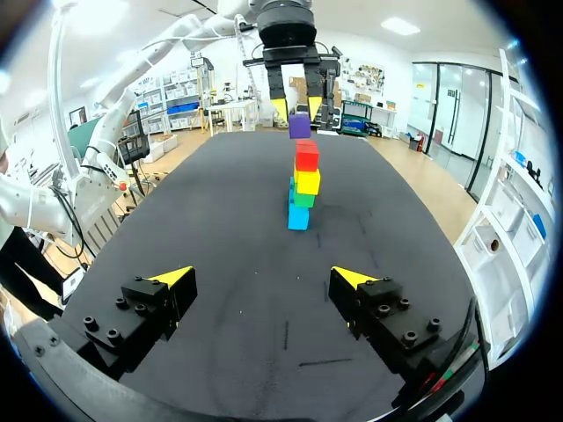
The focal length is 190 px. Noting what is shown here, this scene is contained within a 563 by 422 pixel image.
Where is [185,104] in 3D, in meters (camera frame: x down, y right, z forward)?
(-2.527, -2.110, 3.818)

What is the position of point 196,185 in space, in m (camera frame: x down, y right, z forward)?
(-0.047, -0.171, 0.413)

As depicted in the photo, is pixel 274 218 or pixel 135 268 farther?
pixel 274 218

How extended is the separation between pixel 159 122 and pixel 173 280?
543.8 cm

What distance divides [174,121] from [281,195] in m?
5.035

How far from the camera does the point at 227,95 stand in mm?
2233

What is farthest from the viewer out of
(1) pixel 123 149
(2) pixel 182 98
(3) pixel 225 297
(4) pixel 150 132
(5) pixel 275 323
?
(4) pixel 150 132

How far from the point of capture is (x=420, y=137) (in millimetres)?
3121

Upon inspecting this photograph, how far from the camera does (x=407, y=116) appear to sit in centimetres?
367.4

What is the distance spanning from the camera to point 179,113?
3911 millimetres

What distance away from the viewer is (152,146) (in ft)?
8.697

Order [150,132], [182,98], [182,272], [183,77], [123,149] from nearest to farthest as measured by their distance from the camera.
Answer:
1. [182,272]
2. [123,149]
3. [183,77]
4. [182,98]
5. [150,132]

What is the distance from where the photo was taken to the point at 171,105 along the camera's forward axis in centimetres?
387.3

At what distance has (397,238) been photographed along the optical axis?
26.5 cm

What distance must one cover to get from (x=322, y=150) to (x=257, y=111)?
3670 mm

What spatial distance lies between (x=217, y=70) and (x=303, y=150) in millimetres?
4553

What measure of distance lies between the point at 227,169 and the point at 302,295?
37.3 centimetres

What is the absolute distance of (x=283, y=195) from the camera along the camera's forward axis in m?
0.372

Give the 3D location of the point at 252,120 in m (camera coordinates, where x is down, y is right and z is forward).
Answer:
(-1.563, -0.325, 3.200)

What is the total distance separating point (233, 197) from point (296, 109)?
12.590 ft

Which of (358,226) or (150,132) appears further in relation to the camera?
(150,132)

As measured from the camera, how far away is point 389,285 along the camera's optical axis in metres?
0.064
